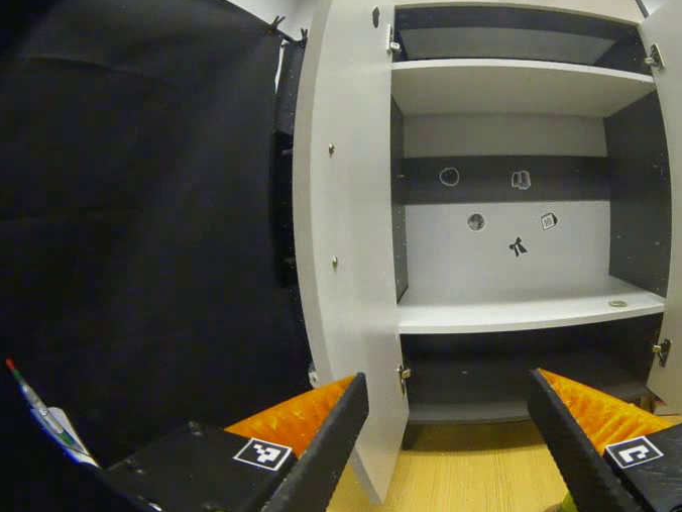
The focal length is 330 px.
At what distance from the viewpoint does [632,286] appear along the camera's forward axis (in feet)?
1.45

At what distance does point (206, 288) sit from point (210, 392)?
0.36 meters

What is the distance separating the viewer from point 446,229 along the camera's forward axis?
646mm

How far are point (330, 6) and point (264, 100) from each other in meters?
0.99

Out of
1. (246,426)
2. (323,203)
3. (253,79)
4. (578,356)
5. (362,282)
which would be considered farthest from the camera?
(253,79)

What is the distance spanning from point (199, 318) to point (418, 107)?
84.1 cm

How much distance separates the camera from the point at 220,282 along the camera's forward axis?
96.0 centimetres

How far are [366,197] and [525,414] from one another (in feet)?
1.45

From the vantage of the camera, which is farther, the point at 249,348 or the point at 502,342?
the point at 249,348

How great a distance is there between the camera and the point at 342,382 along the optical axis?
0.506 ft

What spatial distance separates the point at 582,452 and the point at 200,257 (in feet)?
3.17

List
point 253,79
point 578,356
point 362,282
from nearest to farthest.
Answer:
point 362,282, point 578,356, point 253,79

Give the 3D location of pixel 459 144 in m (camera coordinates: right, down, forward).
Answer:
(0.232, -0.261, 0.604)

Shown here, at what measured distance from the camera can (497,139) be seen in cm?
57.9

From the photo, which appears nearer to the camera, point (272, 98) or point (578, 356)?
point (578, 356)

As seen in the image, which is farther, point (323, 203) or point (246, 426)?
point (323, 203)

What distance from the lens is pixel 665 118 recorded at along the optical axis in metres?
0.27

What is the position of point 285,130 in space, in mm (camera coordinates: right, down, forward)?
(-242, -511, 1139)

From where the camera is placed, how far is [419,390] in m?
0.55

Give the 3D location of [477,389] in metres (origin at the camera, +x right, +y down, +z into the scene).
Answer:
(0.226, 0.282, 0.512)

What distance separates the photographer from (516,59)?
51.6 centimetres

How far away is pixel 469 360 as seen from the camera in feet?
2.06

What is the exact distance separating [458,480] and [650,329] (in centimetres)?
45.2
